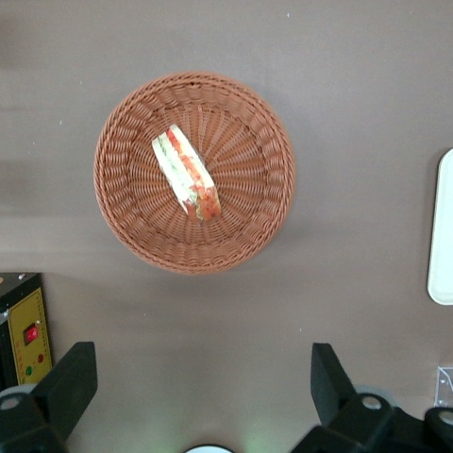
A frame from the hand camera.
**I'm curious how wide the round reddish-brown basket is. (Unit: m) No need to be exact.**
About 0.29 m

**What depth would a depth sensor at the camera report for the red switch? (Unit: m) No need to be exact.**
About 0.59 m

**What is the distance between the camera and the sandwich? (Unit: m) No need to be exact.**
About 0.48 m

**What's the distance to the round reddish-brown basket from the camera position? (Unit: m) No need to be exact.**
About 0.57 m

